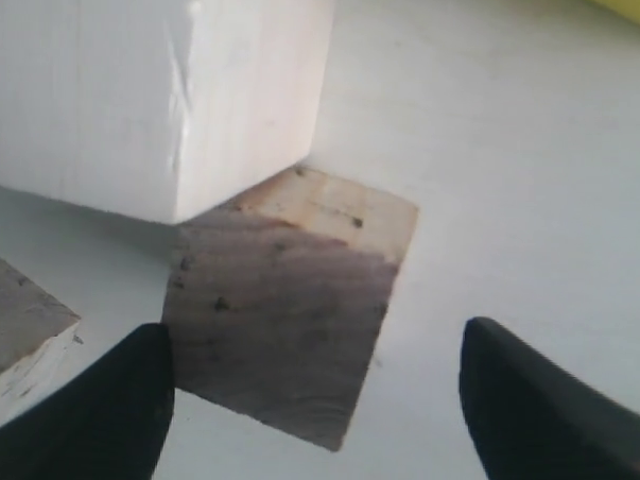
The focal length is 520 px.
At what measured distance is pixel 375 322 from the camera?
0.106 m

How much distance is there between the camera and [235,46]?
0.258ft

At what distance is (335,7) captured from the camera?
13.6cm

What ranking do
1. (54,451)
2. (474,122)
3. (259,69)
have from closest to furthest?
(54,451), (259,69), (474,122)

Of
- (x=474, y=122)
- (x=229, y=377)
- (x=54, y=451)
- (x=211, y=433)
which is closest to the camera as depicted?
(x=54, y=451)

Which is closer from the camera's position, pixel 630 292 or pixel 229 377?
pixel 229 377

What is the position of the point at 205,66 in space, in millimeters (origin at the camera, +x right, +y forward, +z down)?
(-16, 71, -24)

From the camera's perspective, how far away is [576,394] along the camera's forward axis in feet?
0.282

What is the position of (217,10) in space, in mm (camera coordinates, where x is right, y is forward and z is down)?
(-14, 70, -31)

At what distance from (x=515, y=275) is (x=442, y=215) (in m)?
0.026

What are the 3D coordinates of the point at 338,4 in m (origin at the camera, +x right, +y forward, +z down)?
(0.005, 0.137, -0.062)

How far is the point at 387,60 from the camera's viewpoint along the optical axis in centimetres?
13.9

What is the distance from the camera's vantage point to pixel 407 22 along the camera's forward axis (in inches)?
5.33

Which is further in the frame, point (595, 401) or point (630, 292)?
point (630, 292)

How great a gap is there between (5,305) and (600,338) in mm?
184

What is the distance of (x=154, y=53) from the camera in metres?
0.070

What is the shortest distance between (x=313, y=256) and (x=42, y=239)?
0.125 metres

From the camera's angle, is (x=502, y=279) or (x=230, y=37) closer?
(x=230, y=37)

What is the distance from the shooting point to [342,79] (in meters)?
0.143

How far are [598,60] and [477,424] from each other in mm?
91

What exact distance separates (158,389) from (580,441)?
77 millimetres

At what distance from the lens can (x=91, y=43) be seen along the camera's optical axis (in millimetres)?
72
